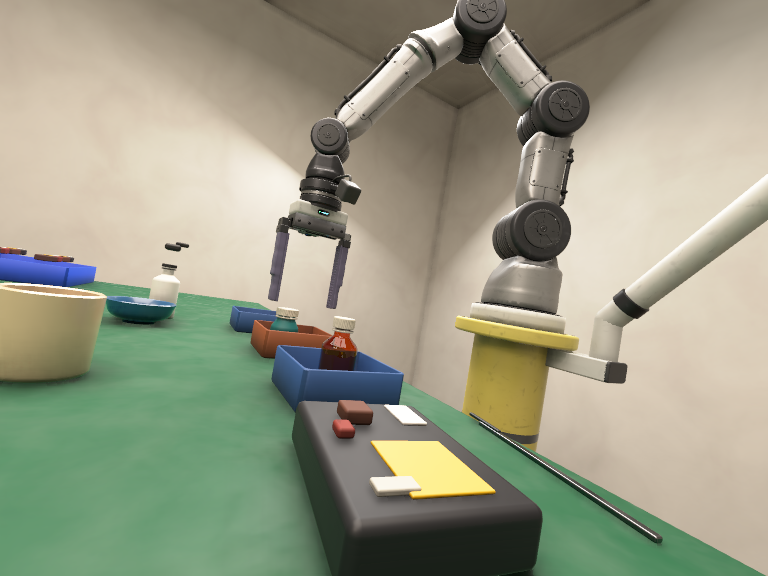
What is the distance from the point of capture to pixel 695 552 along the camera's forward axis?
0.184m

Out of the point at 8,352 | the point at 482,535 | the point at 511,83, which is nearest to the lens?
the point at 482,535

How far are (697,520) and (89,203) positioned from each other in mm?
3506

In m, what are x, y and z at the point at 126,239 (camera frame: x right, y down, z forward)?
(-1.619, -0.305, 2.179)

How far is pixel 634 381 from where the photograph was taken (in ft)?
5.796

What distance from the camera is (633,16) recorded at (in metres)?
2.077

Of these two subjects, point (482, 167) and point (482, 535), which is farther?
point (482, 167)

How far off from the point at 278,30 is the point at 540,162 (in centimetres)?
284.7

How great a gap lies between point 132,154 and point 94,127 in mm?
222

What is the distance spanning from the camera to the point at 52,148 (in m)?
1.986

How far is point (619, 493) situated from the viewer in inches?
68.64

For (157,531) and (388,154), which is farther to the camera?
(388,154)

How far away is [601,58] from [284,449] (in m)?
2.918

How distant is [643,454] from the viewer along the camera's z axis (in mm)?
1685

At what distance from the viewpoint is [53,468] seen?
16.3 cm

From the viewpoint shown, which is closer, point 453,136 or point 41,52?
point 41,52

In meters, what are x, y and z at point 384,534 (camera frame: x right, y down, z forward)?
(0.000, 0.085, 0.120)

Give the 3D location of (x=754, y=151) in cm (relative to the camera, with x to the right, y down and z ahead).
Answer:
(162.5, -59.9, 152.0)

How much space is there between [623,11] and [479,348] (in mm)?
2720

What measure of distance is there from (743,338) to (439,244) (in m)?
2.207

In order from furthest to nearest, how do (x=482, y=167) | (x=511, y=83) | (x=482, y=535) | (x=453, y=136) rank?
(x=453, y=136) > (x=482, y=167) > (x=511, y=83) > (x=482, y=535)

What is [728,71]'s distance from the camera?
1.644m

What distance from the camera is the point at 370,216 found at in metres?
3.015
